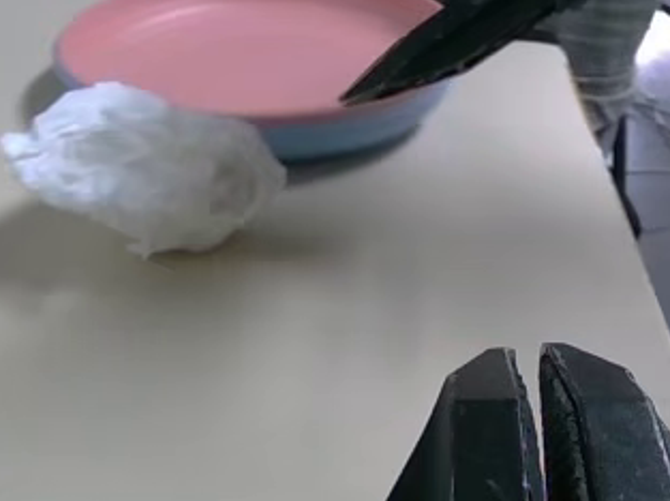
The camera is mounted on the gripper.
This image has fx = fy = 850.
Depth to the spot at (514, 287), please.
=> 30.5 centimetres.
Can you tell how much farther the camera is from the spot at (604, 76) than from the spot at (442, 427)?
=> 85.1 centimetres.
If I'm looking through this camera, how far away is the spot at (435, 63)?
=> 28.6 centimetres.
